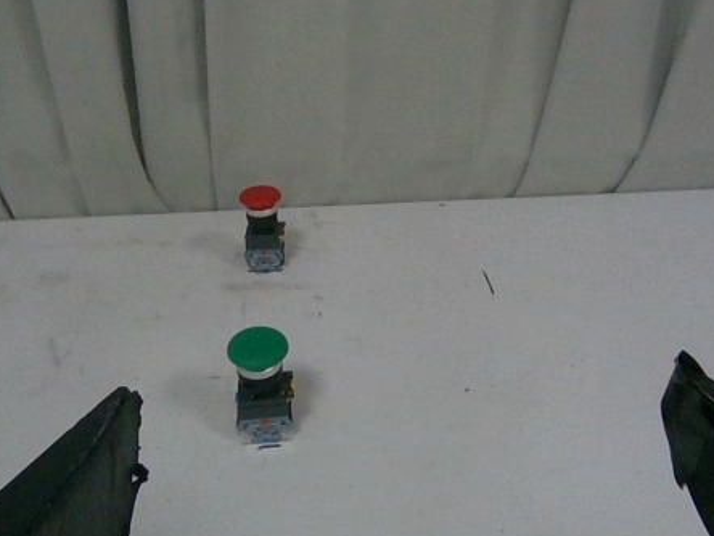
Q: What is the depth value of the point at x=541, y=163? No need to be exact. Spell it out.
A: twenty-eight inches
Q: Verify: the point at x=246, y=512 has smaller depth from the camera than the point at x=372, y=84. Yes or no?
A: yes
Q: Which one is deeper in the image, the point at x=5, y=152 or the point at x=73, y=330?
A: the point at x=5, y=152
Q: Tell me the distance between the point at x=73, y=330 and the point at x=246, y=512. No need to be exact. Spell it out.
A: ten inches
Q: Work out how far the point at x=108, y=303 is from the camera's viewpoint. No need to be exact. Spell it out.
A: twenty-two inches
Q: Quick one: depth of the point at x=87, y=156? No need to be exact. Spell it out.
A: twenty-five inches
